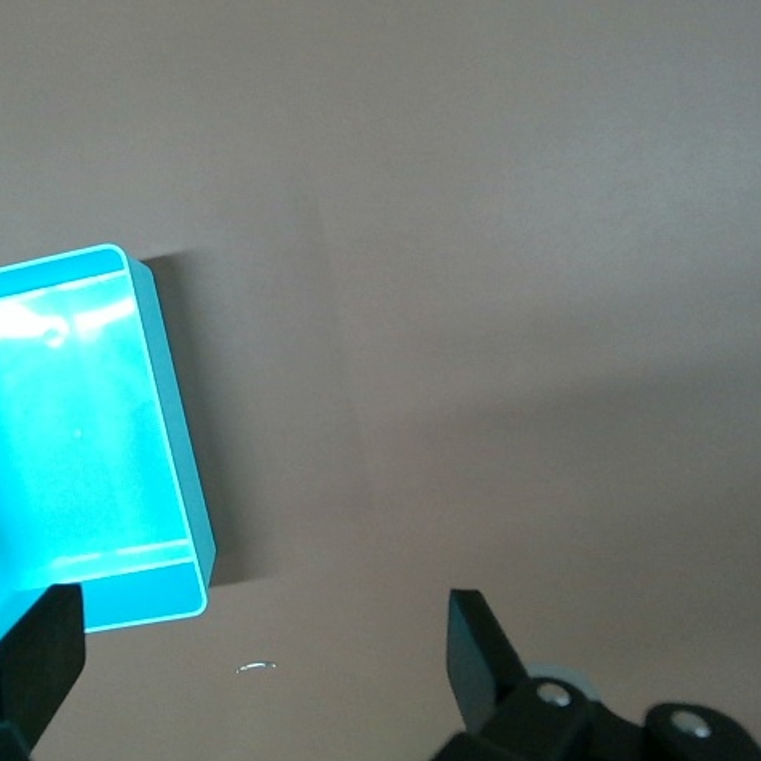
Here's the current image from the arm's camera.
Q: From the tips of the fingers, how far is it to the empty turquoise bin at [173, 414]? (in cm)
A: roughly 42.5 cm
